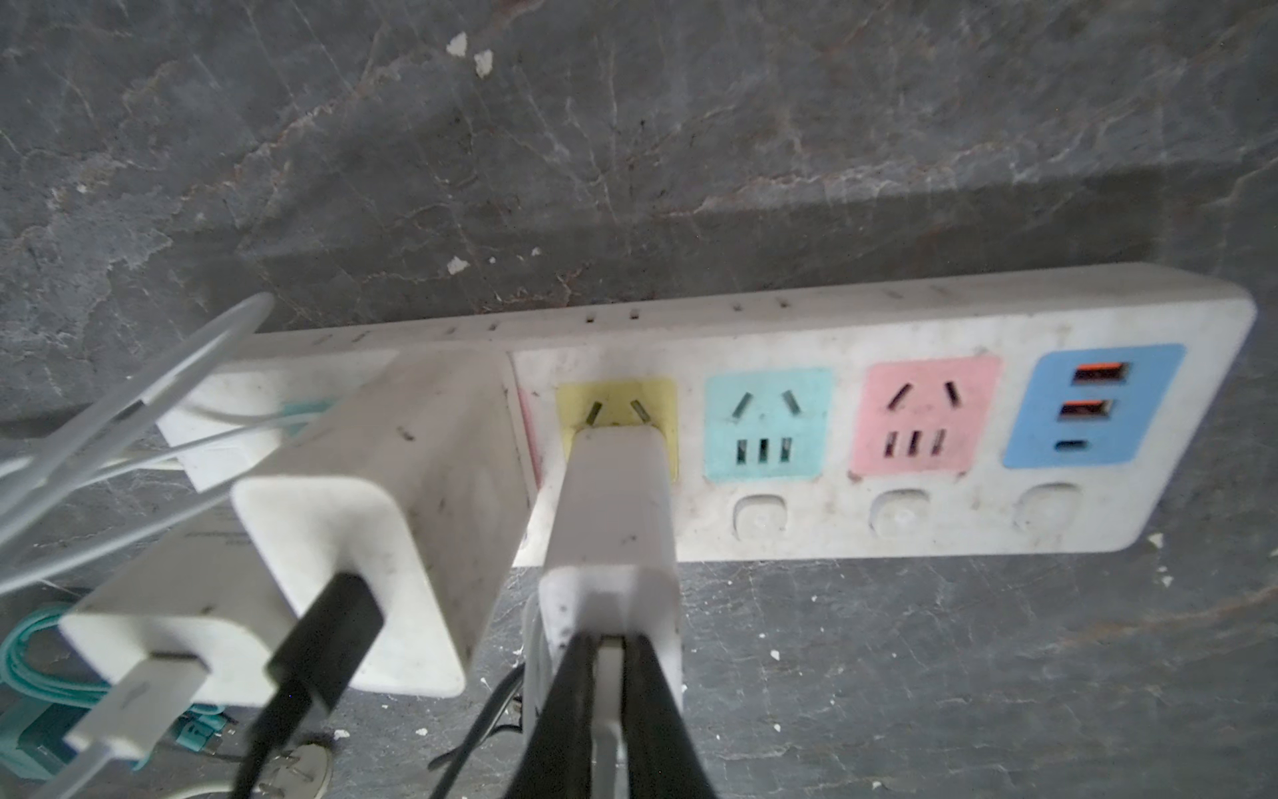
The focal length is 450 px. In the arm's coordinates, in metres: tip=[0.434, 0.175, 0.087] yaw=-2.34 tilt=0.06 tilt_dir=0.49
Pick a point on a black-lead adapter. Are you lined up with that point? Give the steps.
Black-lead adapter: pixel (386, 513)
Where the gripper would land: (618, 655)
Offset right in the picture ~ -0.038 m
Offset up in the picture ~ 0.040 m
Picture right, in the arm's axes = (cos(yaw), sin(yaw)) = (cos(-2.34), sin(-2.34)) = (-0.696, -0.718)
Picture up, in the arm's axes = (-sin(yaw), cos(yaw)) = (0.718, -0.696)
Move = offset right * picture right + offset up * picture up = -0.038 * (-0.696, -0.718) + 0.040 * (0.718, -0.696) = (0.055, -0.001) m
Target = tip + move = (0.434, 0.175) + (0.055, -0.001) = (0.489, 0.174) m
Length of the move = sqrt(0.055**2 + (-0.001)**2) = 0.055 m
Lined up (within 0.02 m)? 0.055 >= 0.02, so no
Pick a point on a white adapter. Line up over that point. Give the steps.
White adapter: pixel (614, 499)
Where the gripper would land: (618, 655)
Offset right in the picture ~ -0.002 m
Offset up in the picture ~ 0.025 m
Picture right, in the arm's axes = (cos(yaw), sin(yaw)) = (cos(-2.34), sin(-2.34)) = (-0.696, -0.718)
Picture up, in the arm's axes = (-sin(yaw), cos(yaw)) = (0.718, -0.696)
Move = offset right * picture right + offset up * picture up = -0.002 * (-0.696, -0.718) + 0.025 * (0.718, -0.696) = (0.019, -0.016) m
Target = tip + move = (0.434, 0.175) + (0.019, -0.016) = (0.453, 0.159) m
Length of the move = sqrt(0.019**2 + (-0.016)**2) = 0.025 m
Lined up before the move (within 0.02 m)? 0.025 >= 0.02, so no
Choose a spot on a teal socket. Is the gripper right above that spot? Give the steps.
Teal socket: pixel (765, 425)
Where the gripper would land: (618, 655)
Offset right in the picture ~ 0.038 m
Offset up in the picture ~ 0.027 m
Picture right, in the arm's axes = (cos(yaw), sin(yaw)) = (cos(-2.34), sin(-2.34)) = (-0.696, -0.718)
Picture up, in the arm's axes = (-sin(yaw), cos(yaw)) = (0.718, -0.696)
Move = offset right * picture right + offset up * picture up = 0.038 * (-0.696, -0.718) + 0.027 * (0.718, -0.696) = (-0.007, -0.046) m
Target = tip + move = (0.434, 0.175) + (-0.007, -0.046) = (0.427, 0.129) m
Length of the move = sqrt((-0.007)**2 + (-0.046)**2) = 0.047 m
Lined up (within 0.02 m)? 0.047 >= 0.02, so no
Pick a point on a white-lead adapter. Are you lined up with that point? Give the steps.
White-lead adapter: pixel (172, 622)
Where the gripper would land: (618, 655)
Offset right in the picture ~ -0.083 m
Offset up in the picture ~ 0.015 m
Picture right, in the arm's axes = (cos(yaw), sin(yaw)) = (cos(-2.34), sin(-2.34)) = (-0.696, -0.718)
Picture up, in the arm's axes = (-sin(yaw), cos(yaw)) = (0.718, -0.696)
Move = offset right * picture right + offset up * picture up = -0.083 * (-0.696, -0.718) + 0.015 * (0.718, -0.696) = (0.069, 0.049) m
Target = tip + move = (0.434, 0.175) + (0.069, 0.049) = (0.503, 0.224) m
Length of the move = sqrt(0.069**2 + 0.049**2) = 0.085 m
Lined up (within 0.02 m)? 0.085 >= 0.02, so no
